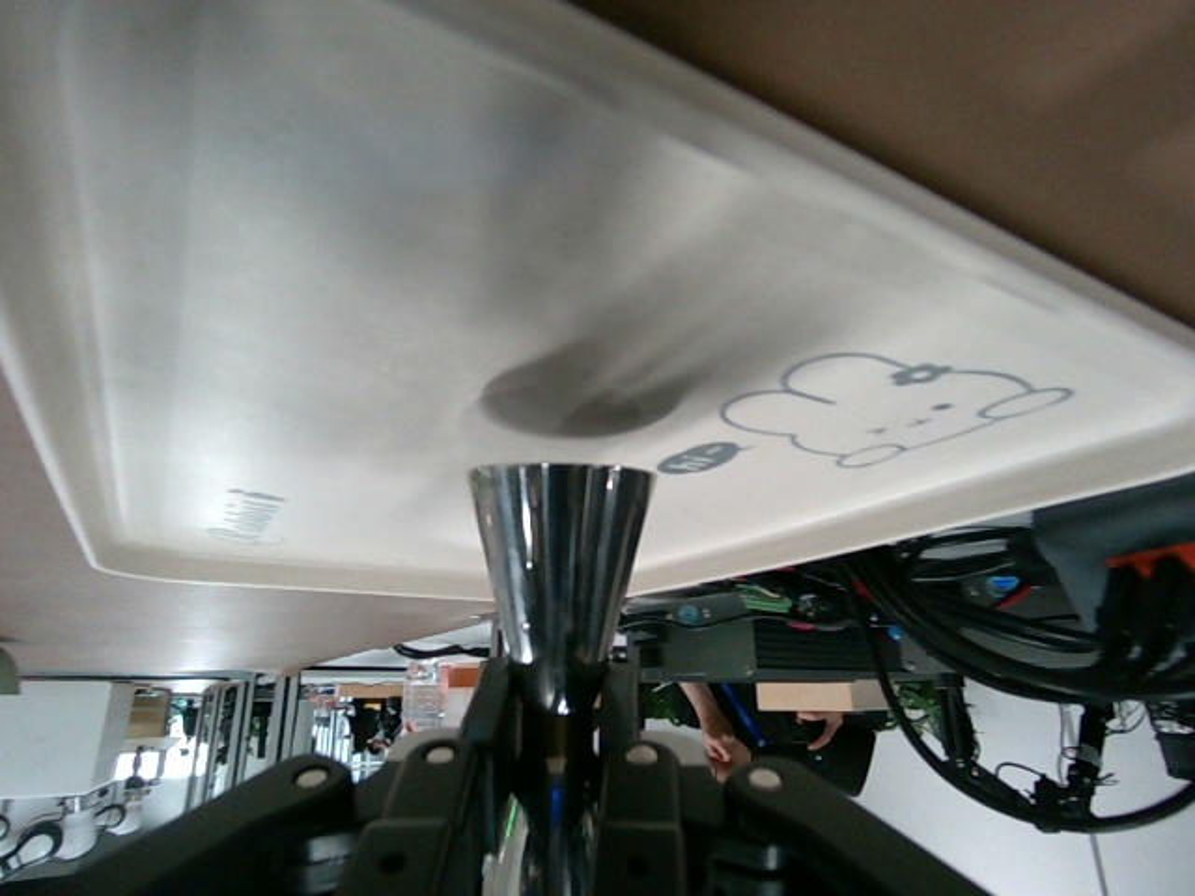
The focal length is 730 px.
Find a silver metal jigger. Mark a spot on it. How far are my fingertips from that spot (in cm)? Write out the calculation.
Where the fingertips would meet: pixel (558, 729), depth ~ 16.4 cm
Silver metal jigger: pixel (562, 523), depth ~ 14.3 cm
Ahead = object depth - fingertip depth = 14.3 - 16.4 = -2.1 cm
Right of the fingertips ~ 0.2 cm
Down from the fingertips ~ -4.9 cm
Distance = sqrt(ahead**2 + right**2 + down**2) = sqrt((-2.1)**2 + 0.2**2 + (-4.9)**2) = 5.3 cm
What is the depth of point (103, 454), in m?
0.177
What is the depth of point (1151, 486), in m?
0.238
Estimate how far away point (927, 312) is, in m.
0.118
